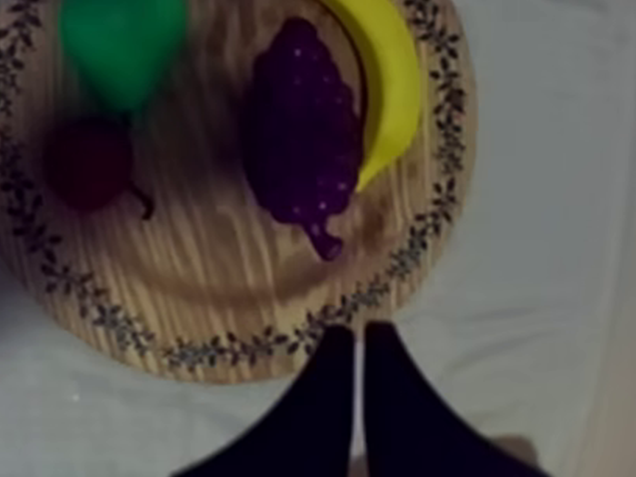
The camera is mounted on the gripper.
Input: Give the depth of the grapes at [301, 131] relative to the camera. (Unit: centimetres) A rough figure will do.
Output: 31
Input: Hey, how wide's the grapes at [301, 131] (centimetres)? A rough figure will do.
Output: 7
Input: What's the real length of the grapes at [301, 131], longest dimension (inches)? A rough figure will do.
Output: 5
